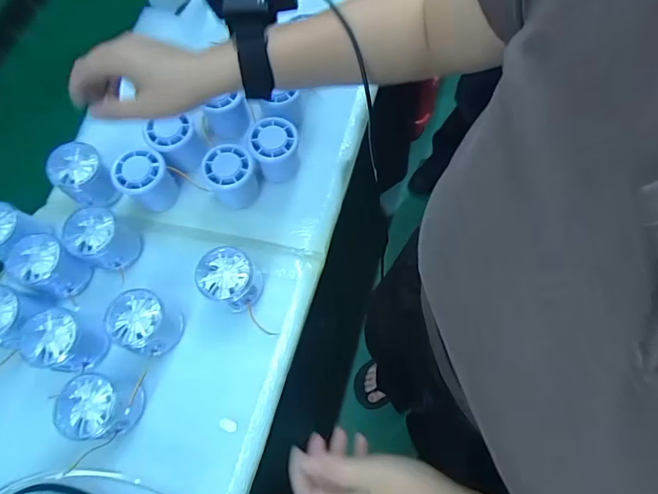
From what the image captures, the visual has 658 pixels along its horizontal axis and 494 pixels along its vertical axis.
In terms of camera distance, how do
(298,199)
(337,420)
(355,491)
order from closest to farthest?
1. (355,491)
2. (298,199)
3. (337,420)

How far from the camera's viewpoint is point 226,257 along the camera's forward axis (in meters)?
0.416

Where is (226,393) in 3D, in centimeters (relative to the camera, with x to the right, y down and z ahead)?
(-10.5, 15.0, 41.7)

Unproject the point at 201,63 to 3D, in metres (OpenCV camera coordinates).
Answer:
(-0.099, -0.142, 0.317)

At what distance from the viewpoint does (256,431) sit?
1.326 feet

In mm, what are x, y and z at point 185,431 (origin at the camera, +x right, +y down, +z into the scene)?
(-140, 181, 399)

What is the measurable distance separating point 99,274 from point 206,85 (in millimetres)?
259

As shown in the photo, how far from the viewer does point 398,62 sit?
32.8cm

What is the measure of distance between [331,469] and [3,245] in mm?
392

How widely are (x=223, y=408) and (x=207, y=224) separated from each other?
0.205 meters

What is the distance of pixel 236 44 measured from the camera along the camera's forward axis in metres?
0.313

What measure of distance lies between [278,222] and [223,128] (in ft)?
0.482

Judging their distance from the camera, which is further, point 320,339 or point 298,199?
point 320,339

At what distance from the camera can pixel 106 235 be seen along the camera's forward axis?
0.423m

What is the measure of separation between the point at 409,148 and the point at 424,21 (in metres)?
1.126

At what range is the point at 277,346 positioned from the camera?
1.434 ft

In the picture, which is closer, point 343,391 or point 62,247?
point 62,247

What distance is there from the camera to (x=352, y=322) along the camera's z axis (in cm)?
116.4

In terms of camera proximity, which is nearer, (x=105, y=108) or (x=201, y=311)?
(x=105, y=108)

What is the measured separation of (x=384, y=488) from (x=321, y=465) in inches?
1.75

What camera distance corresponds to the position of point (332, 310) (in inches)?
45.85

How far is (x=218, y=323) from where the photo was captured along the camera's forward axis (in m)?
0.452

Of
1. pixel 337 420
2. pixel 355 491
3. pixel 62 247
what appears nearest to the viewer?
pixel 355 491
